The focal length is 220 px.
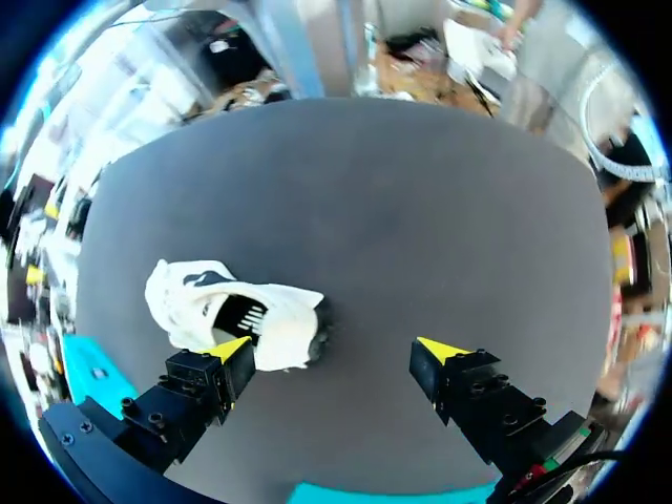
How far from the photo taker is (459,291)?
237 millimetres

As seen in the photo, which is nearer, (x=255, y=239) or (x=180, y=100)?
(x=255, y=239)

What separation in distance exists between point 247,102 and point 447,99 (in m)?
1.531

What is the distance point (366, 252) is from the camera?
26.4 centimetres

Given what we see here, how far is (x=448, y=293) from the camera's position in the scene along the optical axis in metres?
0.238

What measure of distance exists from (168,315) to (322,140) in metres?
0.322

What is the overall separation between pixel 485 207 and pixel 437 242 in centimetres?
9.5

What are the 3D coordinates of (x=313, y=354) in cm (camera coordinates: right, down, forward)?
(-2.5, 11.7, 24.9)

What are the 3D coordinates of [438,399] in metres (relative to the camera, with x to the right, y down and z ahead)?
(0.042, 0.057, 0.069)

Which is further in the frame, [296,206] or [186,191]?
[186,191]

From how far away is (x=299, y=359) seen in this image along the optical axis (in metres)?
0.168

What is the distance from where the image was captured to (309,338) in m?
0.176

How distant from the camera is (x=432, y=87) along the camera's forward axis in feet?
3.776

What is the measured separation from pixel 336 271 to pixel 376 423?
20.5cm

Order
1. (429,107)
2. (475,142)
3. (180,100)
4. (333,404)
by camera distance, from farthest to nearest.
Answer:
1. (180,100)
2. (429,107)
3. (475,142)
4. (333,404)

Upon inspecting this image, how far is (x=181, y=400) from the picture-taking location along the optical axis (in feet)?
0.152

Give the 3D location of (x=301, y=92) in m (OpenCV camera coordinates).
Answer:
(-0.108, -0.554, 0.594)

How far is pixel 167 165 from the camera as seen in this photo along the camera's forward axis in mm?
370

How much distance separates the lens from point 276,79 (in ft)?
4.481

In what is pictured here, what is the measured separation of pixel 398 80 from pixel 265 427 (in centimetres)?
191.9

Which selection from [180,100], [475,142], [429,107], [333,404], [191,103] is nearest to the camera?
[333,404]

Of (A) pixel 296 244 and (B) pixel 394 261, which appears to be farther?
(A) pixel 296 244

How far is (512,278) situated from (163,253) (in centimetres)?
56.3
